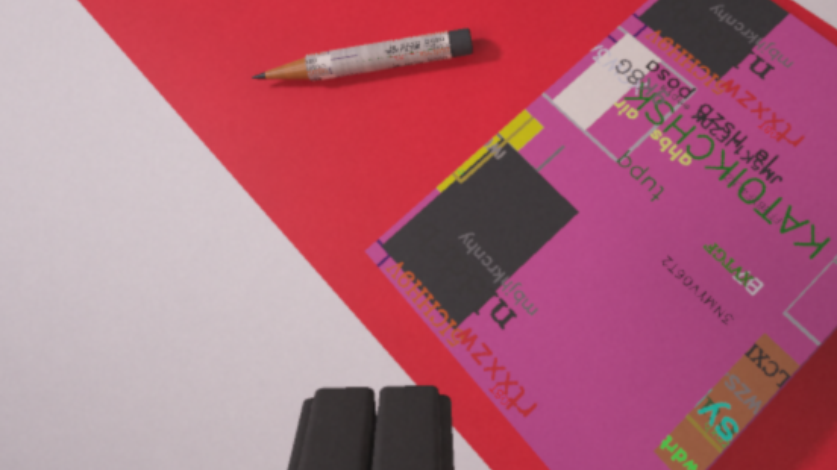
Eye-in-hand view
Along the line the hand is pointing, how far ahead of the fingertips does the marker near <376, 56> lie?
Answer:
220 mm.
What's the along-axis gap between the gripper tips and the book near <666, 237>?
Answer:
Around 126 mm forward.
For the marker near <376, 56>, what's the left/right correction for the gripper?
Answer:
About 17 mm to the left.
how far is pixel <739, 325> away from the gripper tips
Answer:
approx 176 mm
